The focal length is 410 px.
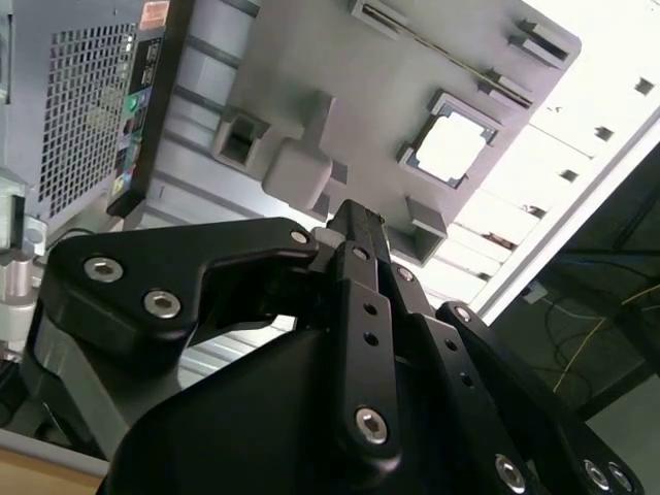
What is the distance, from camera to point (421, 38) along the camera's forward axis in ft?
0.920

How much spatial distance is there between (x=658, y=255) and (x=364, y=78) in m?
1.324

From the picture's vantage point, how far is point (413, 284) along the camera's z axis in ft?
0.405

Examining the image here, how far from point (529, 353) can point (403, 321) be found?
170.6cm

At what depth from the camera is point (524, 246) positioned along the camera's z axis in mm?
384

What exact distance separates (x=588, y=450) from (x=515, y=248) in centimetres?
33.1

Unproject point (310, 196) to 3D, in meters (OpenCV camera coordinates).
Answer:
(-0.009, -0.025, 0.209)

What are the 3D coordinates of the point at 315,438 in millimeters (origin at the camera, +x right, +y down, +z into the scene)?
(-2, 31, 65)

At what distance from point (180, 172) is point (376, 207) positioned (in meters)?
0.177

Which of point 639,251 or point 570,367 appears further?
point 570,367

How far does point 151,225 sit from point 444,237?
0.274m

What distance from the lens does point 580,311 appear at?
1455mm

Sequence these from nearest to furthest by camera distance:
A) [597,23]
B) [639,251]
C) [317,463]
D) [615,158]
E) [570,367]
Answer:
1. [317,463]
2. [597,23]
3. [615,158]
4. [639,251]
5. [570,367]

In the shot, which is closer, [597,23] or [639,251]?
[597,23]

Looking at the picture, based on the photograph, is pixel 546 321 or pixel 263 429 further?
pixel 546 321

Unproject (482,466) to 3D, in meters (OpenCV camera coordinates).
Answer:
(0.024, 0.035, 0.064)

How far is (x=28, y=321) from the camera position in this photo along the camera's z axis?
0.788 feet

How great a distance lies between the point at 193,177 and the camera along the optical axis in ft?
1.197

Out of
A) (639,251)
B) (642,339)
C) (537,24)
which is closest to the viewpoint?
(537,24)

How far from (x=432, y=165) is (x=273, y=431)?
29.3 centimetres

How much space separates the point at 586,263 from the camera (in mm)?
1264

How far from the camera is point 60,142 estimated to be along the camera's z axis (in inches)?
8.60

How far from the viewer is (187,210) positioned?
1.257 feet
